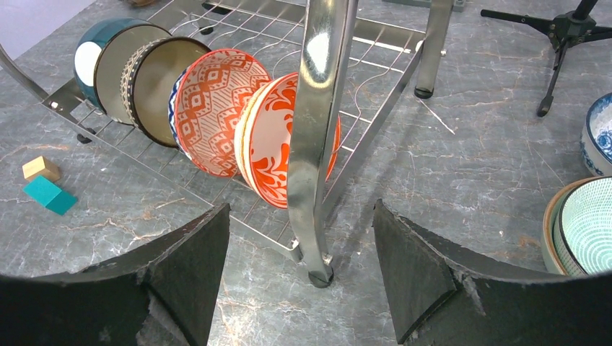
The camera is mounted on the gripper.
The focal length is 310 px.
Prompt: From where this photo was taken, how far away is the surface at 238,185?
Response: Around 35.5cm.

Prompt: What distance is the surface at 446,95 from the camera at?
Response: Around 38.8cm.

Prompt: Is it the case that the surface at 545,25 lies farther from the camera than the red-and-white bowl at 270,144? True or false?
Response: True.

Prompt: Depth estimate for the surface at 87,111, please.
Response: Around 46.4cm.

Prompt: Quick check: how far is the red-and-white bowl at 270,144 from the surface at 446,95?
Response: Around 26.4cm.

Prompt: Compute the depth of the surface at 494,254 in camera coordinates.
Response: Around 27.9cm.

